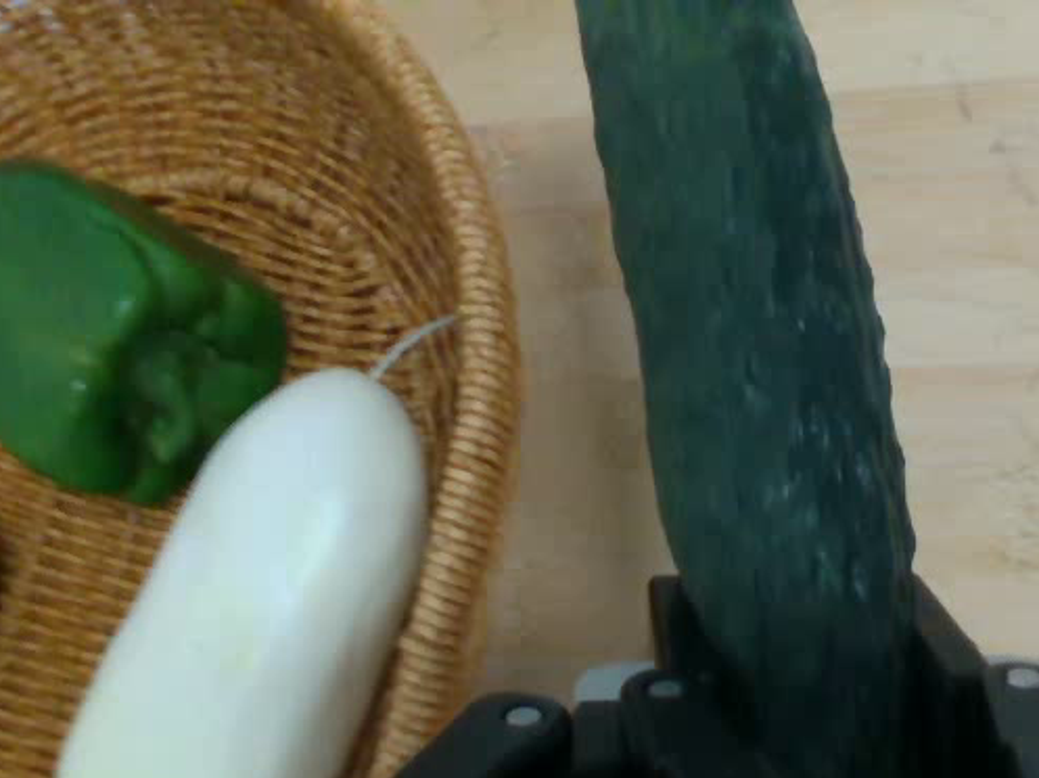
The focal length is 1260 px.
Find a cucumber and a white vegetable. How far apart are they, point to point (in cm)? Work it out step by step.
Cucumber: at (755, 398), depth ≈ 16.2 cm
White vegetable: at (256, 649), depth ≈ 28.1 cm
Difference across the image ≈ 10.6 cm
Depth difference = 28.1 - 16.2 = 11.9 cm
Straight-line distance = sqrt(difference across the image^2 + depth difference^2) = sqrt(10.6^2 + 11.9^2) = 15.9 cm
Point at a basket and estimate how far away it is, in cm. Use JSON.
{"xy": [471, 358], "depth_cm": 27.2}
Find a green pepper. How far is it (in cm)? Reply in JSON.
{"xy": [99, 323], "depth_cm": 29.4}
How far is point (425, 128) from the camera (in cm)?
27.8
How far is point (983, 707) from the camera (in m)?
0.144
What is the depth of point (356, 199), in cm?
34.4
